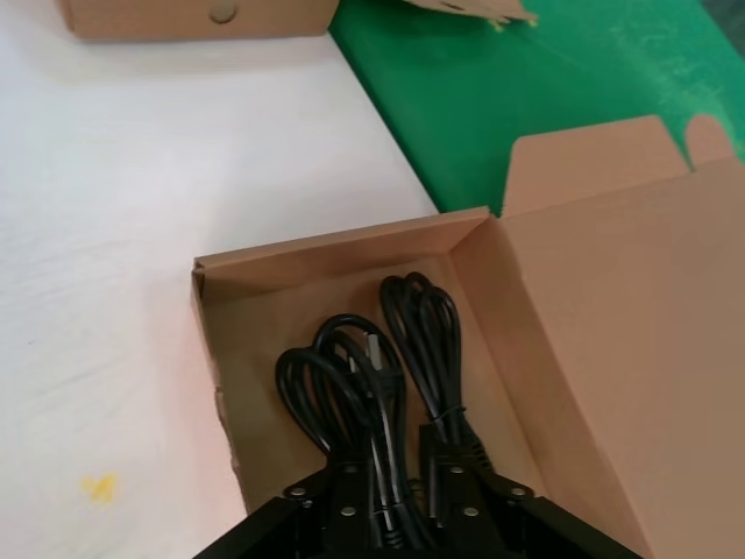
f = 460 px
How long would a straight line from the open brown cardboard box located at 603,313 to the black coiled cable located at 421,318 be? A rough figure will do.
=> It comes to 4 in.
